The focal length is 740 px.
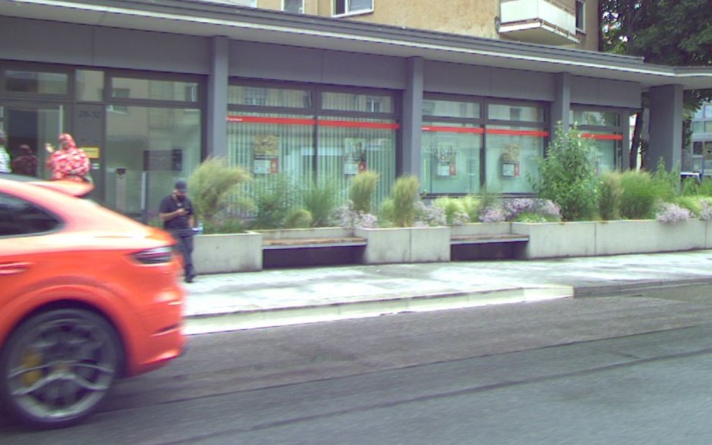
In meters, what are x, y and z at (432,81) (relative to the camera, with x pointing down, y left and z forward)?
(-3.48, -1.97, 18.66)

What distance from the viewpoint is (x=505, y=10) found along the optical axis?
929 inches

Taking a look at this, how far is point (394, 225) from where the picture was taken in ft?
43.3

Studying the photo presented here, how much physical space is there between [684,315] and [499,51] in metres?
11.2

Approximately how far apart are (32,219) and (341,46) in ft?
43.2

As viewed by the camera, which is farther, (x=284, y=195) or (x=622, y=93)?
(x=622, y=93)

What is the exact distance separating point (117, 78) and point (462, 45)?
8.35 m

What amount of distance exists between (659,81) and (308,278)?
1726cm

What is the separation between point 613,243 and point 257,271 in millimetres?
8813

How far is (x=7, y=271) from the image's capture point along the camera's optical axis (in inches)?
181

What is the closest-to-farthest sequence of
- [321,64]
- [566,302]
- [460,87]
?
[566,302] < [321,64] < [460,87]

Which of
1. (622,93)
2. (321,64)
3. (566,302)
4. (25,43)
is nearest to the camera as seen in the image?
(566,302)

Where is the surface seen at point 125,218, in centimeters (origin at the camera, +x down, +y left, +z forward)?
(-3, 160, 511)

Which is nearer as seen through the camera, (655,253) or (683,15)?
(655,253)

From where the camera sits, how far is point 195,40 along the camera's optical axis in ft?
50.3

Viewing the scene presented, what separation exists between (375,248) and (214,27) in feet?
19.4

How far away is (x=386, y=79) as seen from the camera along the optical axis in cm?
1792

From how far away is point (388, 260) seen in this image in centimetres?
1296

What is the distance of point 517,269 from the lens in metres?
12.0

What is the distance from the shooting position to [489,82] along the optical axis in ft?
64.2

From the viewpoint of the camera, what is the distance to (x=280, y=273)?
10956 millimetres

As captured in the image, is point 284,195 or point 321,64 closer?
point 284,195

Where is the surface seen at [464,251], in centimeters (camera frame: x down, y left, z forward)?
(55, -217, 1482)
